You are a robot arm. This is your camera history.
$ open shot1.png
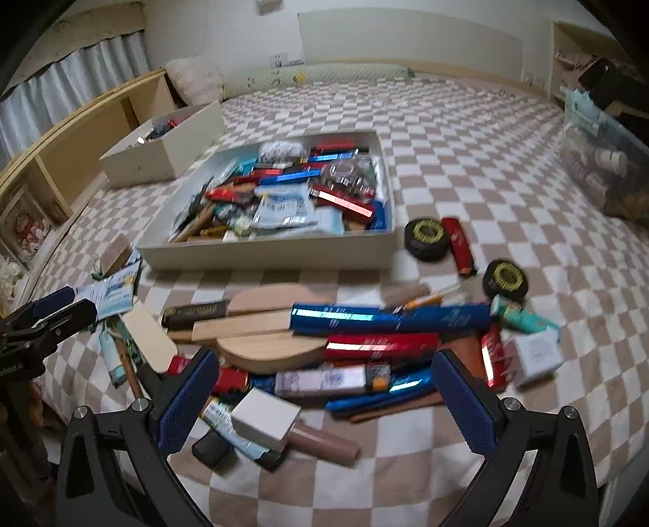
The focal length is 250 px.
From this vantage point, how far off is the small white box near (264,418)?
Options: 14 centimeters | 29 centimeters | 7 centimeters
14 centimeters
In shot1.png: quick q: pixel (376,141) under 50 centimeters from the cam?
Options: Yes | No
Yes
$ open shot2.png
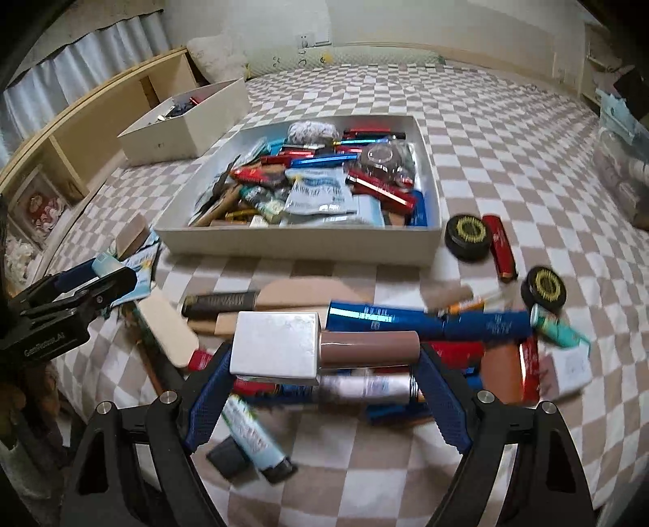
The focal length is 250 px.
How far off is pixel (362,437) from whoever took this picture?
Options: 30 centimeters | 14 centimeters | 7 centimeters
14 centimeters
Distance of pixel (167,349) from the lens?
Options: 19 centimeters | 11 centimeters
19 centimeters
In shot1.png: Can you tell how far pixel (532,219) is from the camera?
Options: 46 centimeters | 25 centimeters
25 centimeters
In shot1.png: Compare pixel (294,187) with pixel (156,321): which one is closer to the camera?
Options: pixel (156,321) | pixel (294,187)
pixel (156,321)
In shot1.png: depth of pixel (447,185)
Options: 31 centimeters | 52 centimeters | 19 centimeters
31 centimeters
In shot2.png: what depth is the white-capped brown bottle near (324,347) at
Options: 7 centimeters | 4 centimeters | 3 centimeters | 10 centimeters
10 centimeters
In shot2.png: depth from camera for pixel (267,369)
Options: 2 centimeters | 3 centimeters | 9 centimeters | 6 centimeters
9 centimeters
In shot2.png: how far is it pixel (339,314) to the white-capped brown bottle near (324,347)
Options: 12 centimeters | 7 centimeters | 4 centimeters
7 centimeters
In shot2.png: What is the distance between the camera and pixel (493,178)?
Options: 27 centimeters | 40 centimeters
27 centimeters
